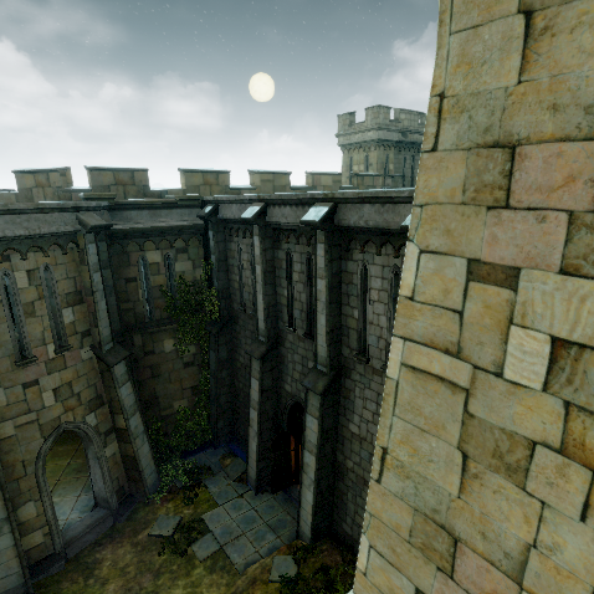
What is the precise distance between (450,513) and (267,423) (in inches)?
452

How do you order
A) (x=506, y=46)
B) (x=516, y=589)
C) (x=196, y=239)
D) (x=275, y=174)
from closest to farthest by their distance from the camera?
(x=506, y=46) < (x=516, y=589) < (x=196, y=239) < (x=275, y=174)

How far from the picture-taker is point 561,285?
7.60 ft

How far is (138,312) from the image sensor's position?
15.1 metres

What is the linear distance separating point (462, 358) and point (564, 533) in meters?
1.22

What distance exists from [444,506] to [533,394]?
4.17 ft

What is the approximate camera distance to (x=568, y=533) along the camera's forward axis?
2379 mm

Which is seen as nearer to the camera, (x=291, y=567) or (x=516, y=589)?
(x=516, y=589)

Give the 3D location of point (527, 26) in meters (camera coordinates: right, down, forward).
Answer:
(1.36, -1.59, 2.36)

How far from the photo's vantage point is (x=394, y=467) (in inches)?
138

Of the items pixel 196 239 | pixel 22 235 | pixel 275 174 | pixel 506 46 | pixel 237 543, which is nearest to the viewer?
pixel 506 46

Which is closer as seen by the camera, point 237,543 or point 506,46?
point 506,46

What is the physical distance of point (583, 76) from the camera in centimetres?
216

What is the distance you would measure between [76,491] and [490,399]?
55.2 feet

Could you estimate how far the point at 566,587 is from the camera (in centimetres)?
241

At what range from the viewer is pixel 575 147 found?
2.21 meters

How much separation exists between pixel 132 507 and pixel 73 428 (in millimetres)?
3970

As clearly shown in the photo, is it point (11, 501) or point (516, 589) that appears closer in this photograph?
point (516, 589)

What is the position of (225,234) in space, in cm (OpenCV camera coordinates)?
(-273, -239, 1551)

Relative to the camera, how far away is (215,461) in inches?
632

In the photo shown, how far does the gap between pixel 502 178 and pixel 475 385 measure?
1426 mm

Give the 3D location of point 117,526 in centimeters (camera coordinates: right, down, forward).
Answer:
(-608, 781, 1340)

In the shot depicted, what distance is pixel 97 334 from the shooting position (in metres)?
12.9
